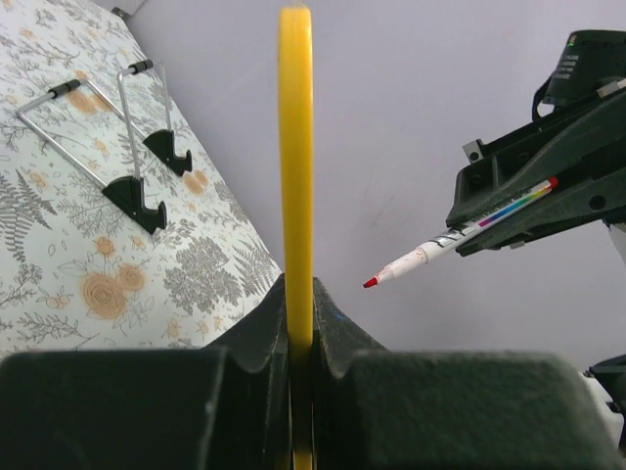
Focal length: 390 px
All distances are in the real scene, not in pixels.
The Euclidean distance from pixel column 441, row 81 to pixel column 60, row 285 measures five hundred ninety-six millimetres.
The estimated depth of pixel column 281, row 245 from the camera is seven hundred eighteen millimetres.
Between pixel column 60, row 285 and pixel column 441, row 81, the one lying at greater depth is pixel column 441, row 81.
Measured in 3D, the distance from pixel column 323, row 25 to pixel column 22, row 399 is seven hundred twenty-six millimetres.
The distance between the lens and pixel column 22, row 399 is thirty-one millimetres.
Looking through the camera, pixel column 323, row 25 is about six hundred fifty millimetres away.
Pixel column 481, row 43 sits five hundred ninety-two millimetres from the camera.
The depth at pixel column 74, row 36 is five hundred twenty-six millimetres.
